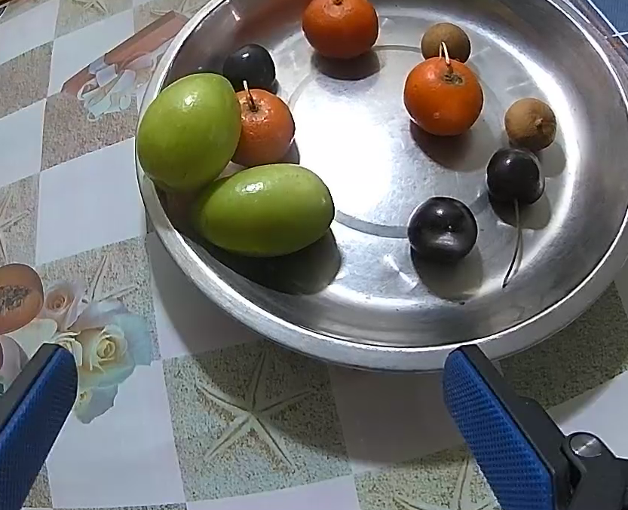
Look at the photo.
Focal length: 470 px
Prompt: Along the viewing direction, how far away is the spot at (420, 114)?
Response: Looks like 19.6 centimeters.

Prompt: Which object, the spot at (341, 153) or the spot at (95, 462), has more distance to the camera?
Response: The spot at (341, 153), it's more distant.

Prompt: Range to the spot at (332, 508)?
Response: The spot at (332, 508) sits about 15.8 centimeters away.

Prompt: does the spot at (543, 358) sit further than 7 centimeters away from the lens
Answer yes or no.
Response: Yes

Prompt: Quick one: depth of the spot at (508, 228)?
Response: I'd say 19.1 centimeters.

